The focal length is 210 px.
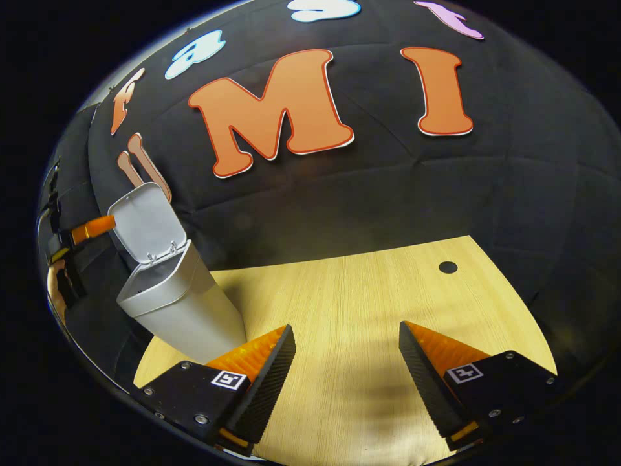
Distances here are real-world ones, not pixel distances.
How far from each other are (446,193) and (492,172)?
17.0 centimetres

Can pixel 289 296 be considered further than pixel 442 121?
Yes

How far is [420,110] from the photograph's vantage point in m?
0.336

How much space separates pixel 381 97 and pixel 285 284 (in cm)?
64.8

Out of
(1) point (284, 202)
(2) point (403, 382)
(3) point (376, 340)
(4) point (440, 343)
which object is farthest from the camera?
(1) point (284, 202)

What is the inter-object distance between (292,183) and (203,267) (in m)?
0.320

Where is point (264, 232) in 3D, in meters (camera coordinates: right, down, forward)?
(-0.140, -0.002, 0.626)

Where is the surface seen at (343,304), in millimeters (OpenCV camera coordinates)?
(84, 217, 521)

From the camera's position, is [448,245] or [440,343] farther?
[448,245]

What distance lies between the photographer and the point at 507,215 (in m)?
0.449

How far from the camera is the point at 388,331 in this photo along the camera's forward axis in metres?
0.406

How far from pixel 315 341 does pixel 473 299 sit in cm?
41.8

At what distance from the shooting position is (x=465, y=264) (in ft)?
1.581

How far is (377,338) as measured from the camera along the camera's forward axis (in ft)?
1.308

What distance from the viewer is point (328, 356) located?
0.393 metres

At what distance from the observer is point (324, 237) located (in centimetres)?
61.2

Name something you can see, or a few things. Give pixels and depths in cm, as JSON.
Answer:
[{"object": "counter", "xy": [363, 291], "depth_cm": 53.6}]

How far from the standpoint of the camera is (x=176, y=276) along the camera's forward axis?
12.33 inches
